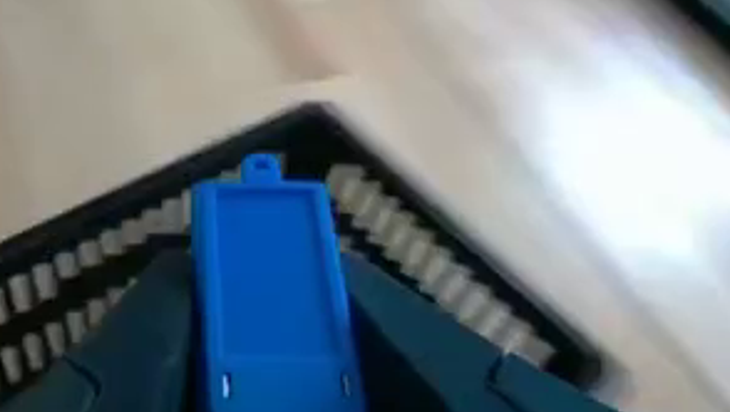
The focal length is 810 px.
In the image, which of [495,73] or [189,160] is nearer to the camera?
[189,160]

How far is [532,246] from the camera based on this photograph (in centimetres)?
30.4

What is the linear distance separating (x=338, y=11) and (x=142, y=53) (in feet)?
0.318

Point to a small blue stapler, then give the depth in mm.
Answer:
(271,321), 90 mm

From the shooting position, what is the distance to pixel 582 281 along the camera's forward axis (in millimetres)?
299

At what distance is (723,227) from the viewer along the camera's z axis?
33.5 centimetres

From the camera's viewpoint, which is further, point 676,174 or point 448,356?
point 676,174

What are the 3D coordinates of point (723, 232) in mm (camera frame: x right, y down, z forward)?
(130, 9, 332)

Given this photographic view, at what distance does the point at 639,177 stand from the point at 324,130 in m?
0.153

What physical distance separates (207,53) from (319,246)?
25.2 cm

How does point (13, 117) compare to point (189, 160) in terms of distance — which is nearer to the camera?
point (189, 160)

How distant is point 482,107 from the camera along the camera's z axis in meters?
0.351

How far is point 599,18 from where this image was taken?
1.363ft

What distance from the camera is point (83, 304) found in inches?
8.35

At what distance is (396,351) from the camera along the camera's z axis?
0.080 m

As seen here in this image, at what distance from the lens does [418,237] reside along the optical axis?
0.783ft

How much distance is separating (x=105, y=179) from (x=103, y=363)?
217mm

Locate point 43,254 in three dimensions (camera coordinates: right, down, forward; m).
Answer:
(-0.080, 0.012, 0.192)
